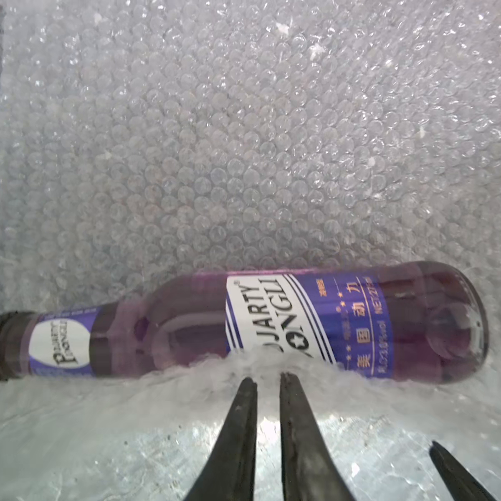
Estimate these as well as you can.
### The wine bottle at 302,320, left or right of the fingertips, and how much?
1.2 cm to the right, roughly.

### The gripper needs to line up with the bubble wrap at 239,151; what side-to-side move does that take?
Roughly 1.7 cm to the left.

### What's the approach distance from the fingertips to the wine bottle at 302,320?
Roughly 1.6 cm ahead of the tips.

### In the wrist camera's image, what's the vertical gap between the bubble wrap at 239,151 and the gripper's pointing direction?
Approximately 5.7 cm up.

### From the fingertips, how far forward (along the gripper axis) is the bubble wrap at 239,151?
The bubble wrap at 239,151 is 10.8 cm ahead.

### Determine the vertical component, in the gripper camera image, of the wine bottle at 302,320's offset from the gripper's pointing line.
1.9 cm up.

